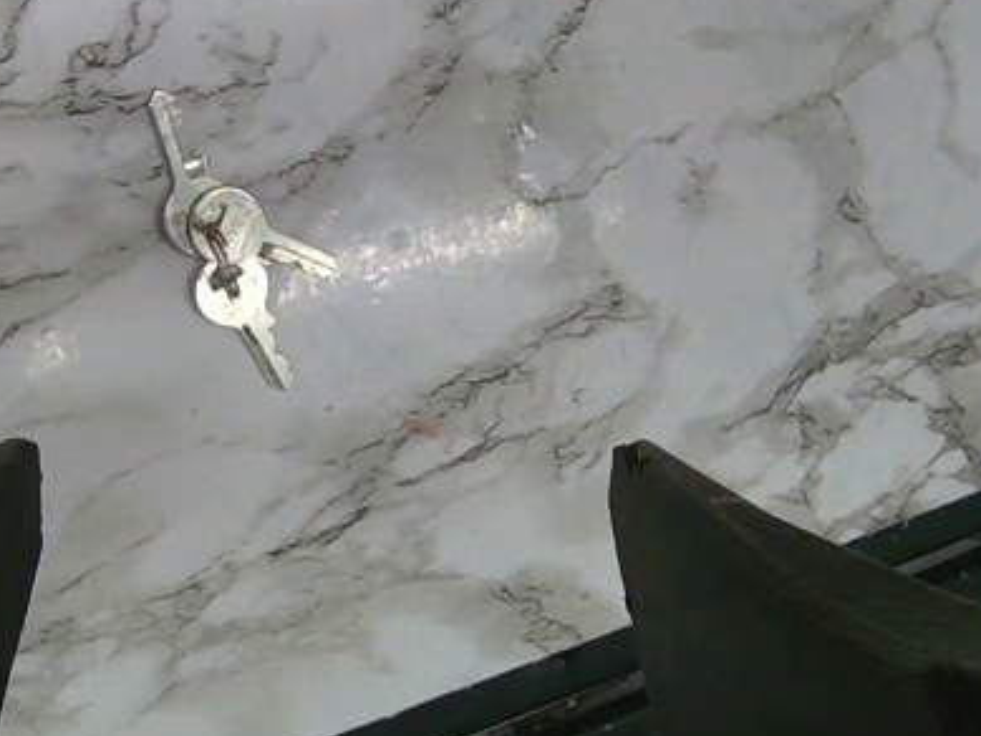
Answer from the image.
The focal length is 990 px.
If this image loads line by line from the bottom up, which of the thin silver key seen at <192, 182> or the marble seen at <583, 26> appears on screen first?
The thin silver key

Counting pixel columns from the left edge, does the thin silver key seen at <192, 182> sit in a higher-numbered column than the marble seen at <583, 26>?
No

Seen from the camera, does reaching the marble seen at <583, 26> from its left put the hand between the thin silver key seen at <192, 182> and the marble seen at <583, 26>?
Yes

